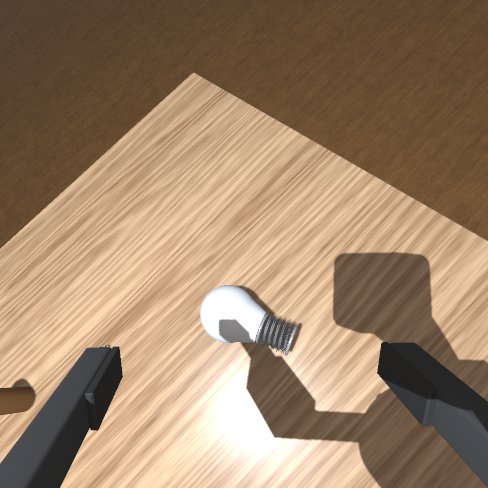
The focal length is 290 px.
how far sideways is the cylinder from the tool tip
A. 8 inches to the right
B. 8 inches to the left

B.

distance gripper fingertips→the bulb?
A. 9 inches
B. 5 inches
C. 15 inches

B.

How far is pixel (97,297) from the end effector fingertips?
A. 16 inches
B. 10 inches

B.

